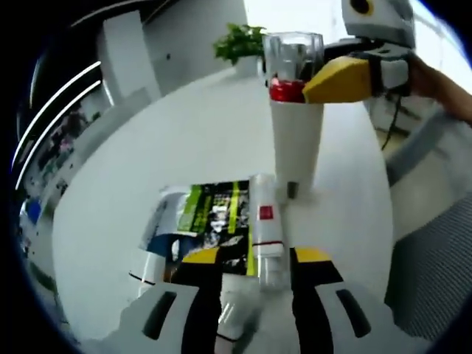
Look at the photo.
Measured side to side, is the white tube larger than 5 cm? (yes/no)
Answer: no
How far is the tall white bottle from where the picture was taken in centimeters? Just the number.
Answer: 11.0
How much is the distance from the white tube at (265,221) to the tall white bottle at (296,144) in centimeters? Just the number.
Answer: 7.2
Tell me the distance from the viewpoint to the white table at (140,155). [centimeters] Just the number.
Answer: 32.4
